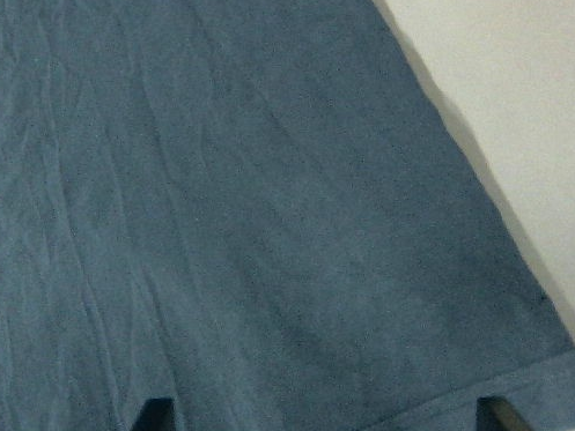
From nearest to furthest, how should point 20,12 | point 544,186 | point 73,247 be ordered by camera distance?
point 544,186, point 73,247, point 20,12

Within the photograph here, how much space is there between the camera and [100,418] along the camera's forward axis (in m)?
0.283

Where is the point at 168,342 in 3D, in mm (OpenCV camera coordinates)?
(-58, 62, 261)

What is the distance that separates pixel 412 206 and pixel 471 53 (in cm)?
6.5

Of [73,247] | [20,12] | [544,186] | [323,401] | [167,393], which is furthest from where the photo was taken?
[20,12]

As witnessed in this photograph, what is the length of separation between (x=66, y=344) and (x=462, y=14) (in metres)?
0.258

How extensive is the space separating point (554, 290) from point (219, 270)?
14.0cm

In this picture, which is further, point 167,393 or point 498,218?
point 167,393

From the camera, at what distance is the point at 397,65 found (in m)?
0.224

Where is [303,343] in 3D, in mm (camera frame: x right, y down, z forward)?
(7, 55, 230)

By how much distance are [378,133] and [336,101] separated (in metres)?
0.025

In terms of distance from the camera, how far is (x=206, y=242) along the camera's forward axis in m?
0.254

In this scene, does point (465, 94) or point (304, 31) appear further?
point (304, 31)

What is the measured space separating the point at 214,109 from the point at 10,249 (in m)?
0.158

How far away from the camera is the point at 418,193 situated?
21.5 cm

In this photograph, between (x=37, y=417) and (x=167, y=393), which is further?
(x=37, y=417)

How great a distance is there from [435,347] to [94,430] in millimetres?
188

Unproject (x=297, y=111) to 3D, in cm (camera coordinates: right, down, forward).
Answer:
(0.5, -4.7, 24.0)

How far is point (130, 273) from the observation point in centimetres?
27.5

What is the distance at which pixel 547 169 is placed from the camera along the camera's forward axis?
198 millimetres

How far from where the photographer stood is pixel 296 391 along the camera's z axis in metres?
0.230

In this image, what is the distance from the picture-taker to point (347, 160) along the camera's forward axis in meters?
0.228

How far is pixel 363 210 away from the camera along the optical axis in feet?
0.732
